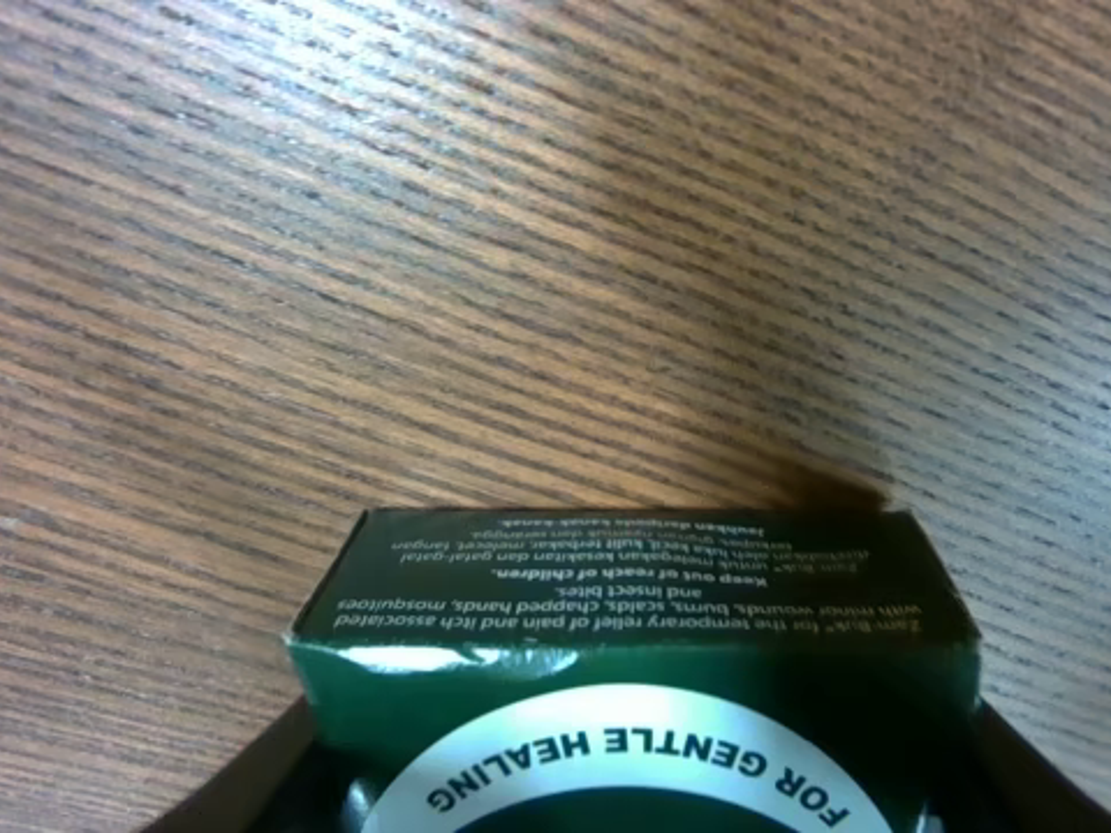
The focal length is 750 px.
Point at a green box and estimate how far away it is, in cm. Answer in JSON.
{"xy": [653, 669], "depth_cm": 6.5}
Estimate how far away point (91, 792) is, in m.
0.108
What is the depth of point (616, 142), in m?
0.077
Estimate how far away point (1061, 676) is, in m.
0.104
